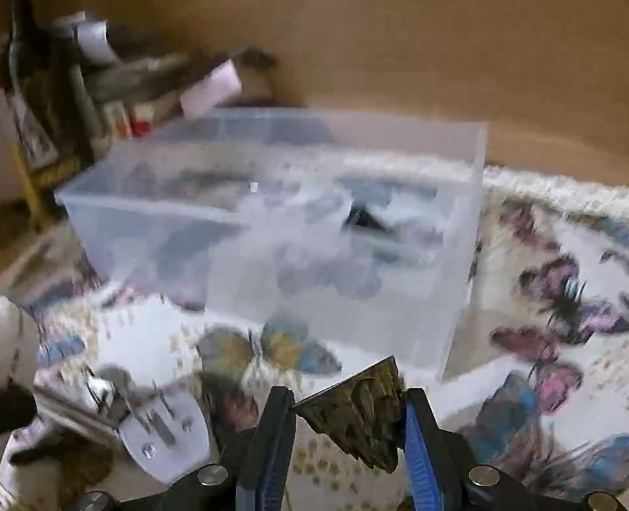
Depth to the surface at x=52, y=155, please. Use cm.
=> 33.3 centimetres
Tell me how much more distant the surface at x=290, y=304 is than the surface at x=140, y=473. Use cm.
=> 4.8 centimetres
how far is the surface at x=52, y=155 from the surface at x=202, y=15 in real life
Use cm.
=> 22.7 centimetres
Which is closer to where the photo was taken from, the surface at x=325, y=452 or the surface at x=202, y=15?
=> the surface at x=325, y=452
